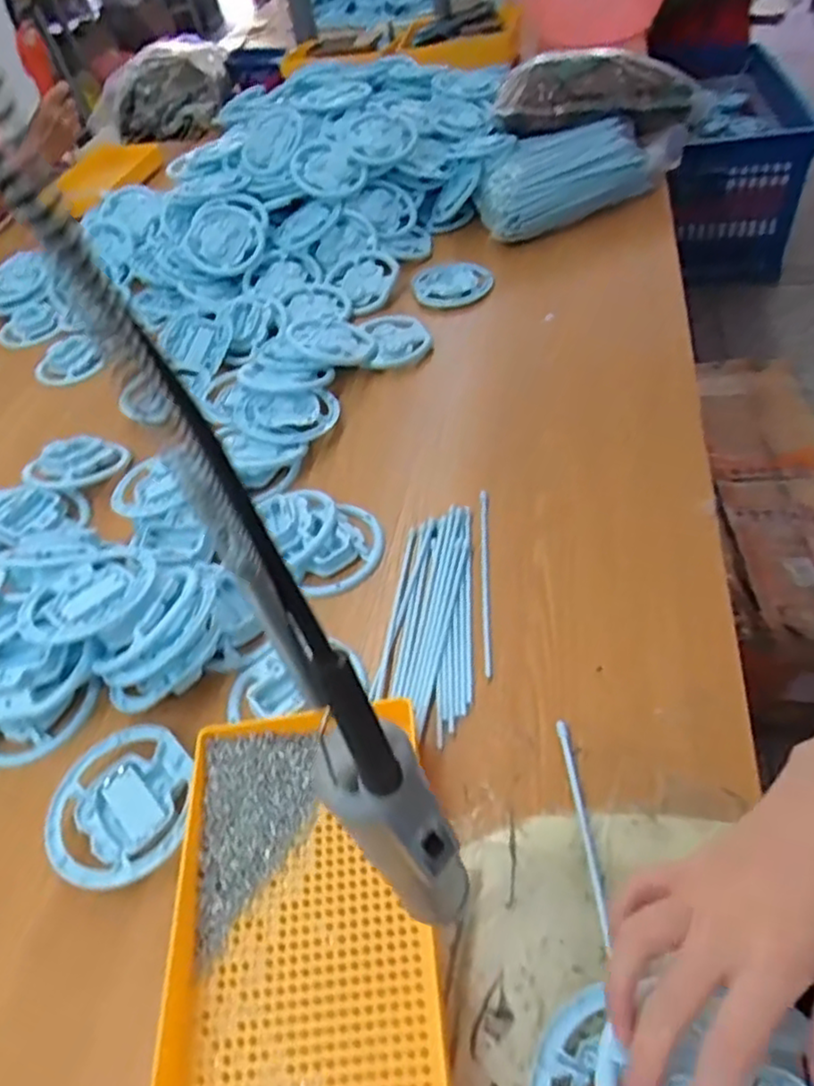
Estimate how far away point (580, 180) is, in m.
0.89
